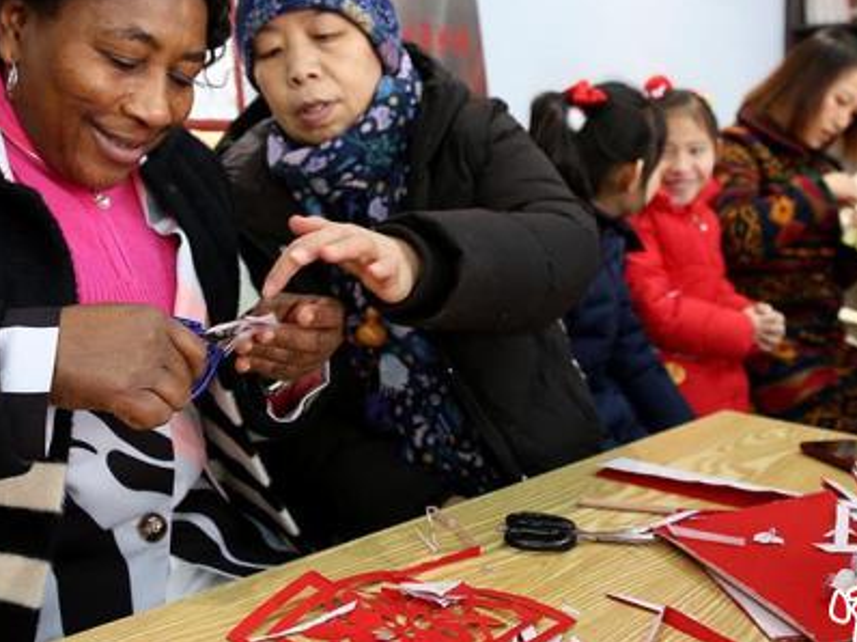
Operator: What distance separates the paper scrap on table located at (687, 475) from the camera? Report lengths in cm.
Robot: Around 120.2 cm
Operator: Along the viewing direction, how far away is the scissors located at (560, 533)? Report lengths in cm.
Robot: Around 107.5 cm
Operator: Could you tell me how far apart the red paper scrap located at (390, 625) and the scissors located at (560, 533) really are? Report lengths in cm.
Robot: Around 20.1 cm
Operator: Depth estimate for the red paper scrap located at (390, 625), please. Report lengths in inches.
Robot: Around 37.1 in
